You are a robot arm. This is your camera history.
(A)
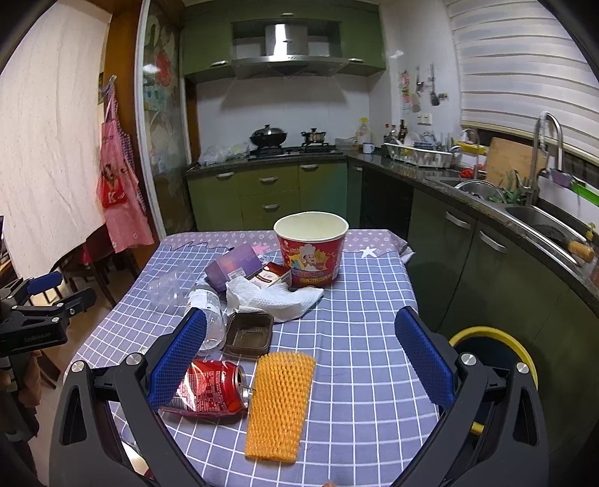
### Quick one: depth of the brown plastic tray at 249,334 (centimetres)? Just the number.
33.1

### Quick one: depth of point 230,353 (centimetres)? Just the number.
29.5

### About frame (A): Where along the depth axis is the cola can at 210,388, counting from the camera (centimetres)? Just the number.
19.5

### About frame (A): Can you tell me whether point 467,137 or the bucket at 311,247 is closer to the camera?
bucket at 311,247

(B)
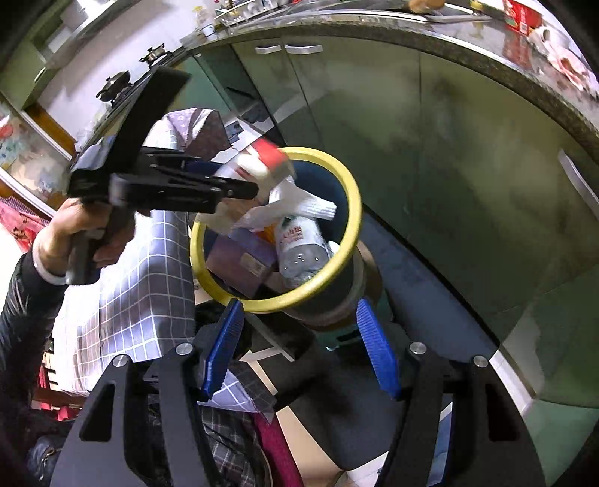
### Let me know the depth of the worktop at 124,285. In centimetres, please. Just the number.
25.8

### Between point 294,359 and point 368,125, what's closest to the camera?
point 368,125

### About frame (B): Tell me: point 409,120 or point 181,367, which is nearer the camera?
point 181,367

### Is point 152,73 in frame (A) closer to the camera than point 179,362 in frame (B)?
no

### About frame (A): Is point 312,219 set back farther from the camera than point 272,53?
no

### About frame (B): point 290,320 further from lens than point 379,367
yes

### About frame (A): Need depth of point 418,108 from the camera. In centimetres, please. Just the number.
137.2

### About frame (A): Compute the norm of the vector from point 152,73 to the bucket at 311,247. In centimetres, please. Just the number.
149.5

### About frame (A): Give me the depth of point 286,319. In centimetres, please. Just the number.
34.8

